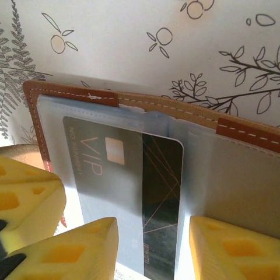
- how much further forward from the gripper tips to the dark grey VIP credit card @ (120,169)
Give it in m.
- Something like 0.013 m.
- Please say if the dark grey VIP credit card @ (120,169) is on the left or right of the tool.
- Left, I think.
